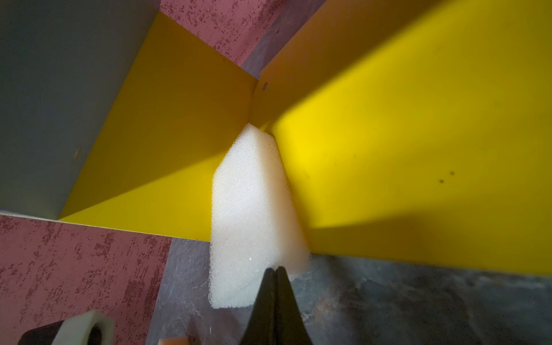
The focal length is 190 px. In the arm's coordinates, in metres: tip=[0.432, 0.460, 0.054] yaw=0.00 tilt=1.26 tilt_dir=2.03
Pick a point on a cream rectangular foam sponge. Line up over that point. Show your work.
Cream rectangular foam sponge: at (257, 240)
Where the gripper would land: (320, 280)
Error right in the image ≈ -0.015 m
Error up in the image ≈ 0.020 m
Image right, in the arm's axes = (cos(yaw), sin(yaw)) = (cos(0.00), sin(0.00)) = (1.000, 0.000)
Image up, in the arm's axes = (-sin(yaw), cos(yaw)) = (0.000, 1.000)
Move = error right × image right + error up × image up = -0.015 × (1.000, 0.000) + 0.020 × (0.000, 1.000) = (-0.015, 0.020) m
Target = tip + move = (0.432, 0.460) + (-0.015, 0.020) = (0.417, 0.480) m
Distance to move = √((-0.015)² + 0.020²) = 0.025 m
Lined up before the move (within 0.02 m)? 0.025 ≥ 0.02, so no
